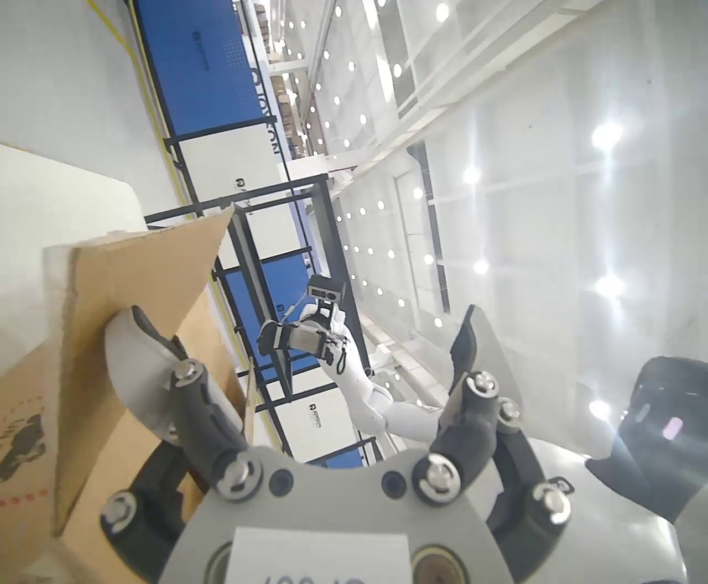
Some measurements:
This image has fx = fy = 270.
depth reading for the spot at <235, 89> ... 248 cm.
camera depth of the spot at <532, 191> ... 403 cm.
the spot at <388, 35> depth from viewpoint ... 461 cm.
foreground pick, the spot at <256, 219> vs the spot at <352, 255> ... The spot at <256, 219>.
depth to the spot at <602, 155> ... 324 cm.
